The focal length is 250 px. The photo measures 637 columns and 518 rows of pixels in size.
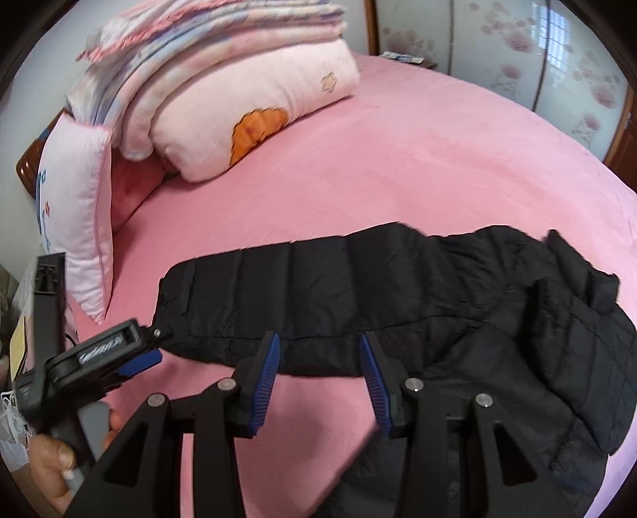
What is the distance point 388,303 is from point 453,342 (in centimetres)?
8.6

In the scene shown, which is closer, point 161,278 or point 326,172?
point 161,278

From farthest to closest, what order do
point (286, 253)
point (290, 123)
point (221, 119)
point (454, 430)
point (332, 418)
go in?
point (290, 123) > point (221, 119) > point (286, 253) > point (332, 418) > point (454, 430)

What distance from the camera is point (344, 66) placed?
0.502 m

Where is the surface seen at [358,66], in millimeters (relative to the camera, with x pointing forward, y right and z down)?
(848, 195, -1007)

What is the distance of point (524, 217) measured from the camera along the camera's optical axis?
0.334m

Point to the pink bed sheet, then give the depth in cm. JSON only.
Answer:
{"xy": [399, 159], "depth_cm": 43.9}

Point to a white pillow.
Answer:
(80,200)

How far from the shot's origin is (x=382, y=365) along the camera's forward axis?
0.088 m

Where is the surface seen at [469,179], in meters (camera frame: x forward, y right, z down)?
(0.394, 0.304, -0.190)

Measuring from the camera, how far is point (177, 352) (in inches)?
11.32

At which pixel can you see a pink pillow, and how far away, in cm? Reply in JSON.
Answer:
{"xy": [239, 100], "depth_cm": 38.5}

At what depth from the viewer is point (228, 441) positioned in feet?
0.177

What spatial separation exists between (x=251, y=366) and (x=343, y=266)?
0.732ft

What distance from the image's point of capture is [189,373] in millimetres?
281

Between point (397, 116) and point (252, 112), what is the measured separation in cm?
39.1

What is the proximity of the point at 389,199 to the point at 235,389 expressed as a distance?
1.248 feet

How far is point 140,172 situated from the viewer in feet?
1.431

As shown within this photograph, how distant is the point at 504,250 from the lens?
0.263m

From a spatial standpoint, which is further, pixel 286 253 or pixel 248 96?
pixel 248 96

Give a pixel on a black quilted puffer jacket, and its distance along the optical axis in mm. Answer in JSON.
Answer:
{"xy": [358, 287], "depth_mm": 280}
